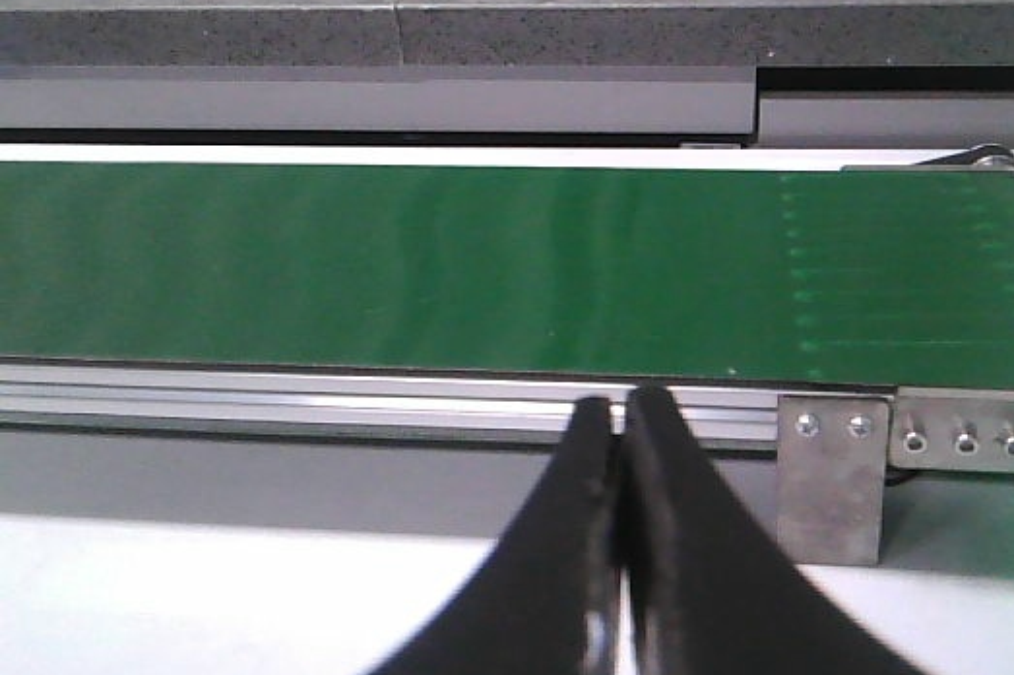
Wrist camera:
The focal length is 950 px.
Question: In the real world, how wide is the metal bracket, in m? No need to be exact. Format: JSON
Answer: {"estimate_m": 0.03}

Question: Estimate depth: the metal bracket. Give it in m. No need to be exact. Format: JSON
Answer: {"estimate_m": 0.29}

